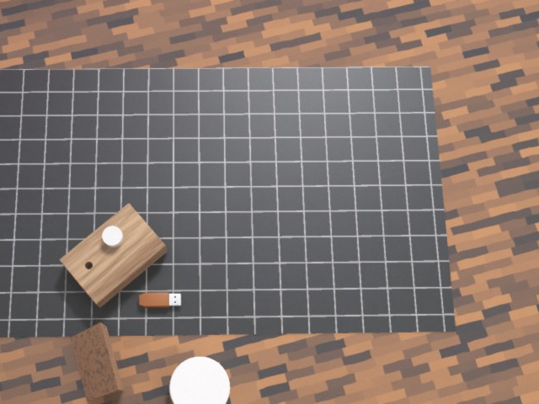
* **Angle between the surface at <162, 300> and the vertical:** 89 deg
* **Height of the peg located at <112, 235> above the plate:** 1.0 cm
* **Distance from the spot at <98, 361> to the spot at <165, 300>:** 9.0 cm
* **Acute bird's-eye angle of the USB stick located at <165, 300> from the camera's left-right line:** 2 deg
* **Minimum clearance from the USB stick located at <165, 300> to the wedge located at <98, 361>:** 4.0 cm
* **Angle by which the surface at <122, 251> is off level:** 0 deg
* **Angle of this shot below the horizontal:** 74 deg
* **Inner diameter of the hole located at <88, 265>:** 0.8 cm
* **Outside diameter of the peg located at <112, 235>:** 2.0 cm
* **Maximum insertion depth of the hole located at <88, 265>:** 1.1 cm
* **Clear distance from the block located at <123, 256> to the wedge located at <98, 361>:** 2.0 cm
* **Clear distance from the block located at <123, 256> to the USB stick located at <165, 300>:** 1.7 cm
